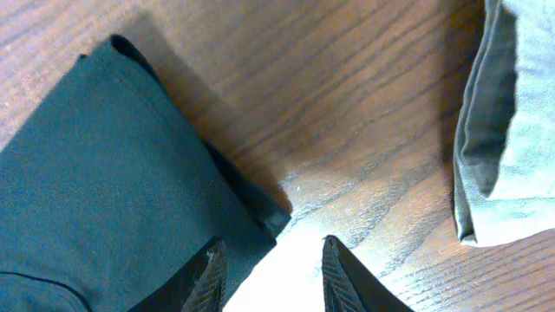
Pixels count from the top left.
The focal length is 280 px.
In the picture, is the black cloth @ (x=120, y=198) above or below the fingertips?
The black cloth @ (x=120, y=198) appears above the fingertips in the picture.

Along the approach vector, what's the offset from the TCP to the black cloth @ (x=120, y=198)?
Roughly 0.05 metres.

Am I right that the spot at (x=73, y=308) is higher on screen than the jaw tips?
No.

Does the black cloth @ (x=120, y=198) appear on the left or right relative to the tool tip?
Left, as far as I can tell.

